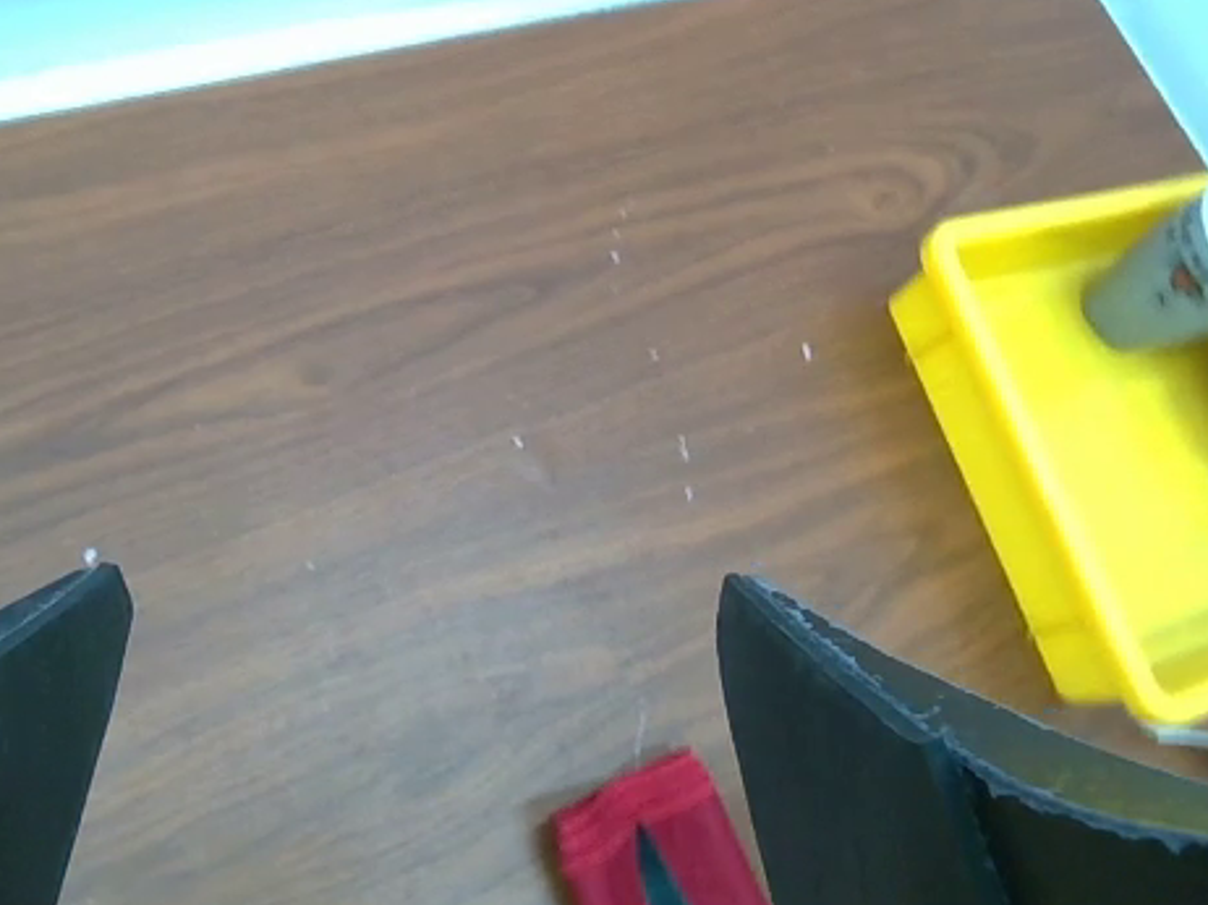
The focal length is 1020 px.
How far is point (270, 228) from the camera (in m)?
0.477
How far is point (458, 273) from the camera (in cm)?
49.3
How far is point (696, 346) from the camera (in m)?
0.511
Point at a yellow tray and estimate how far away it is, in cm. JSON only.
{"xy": [1133, 506], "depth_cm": 54.2}
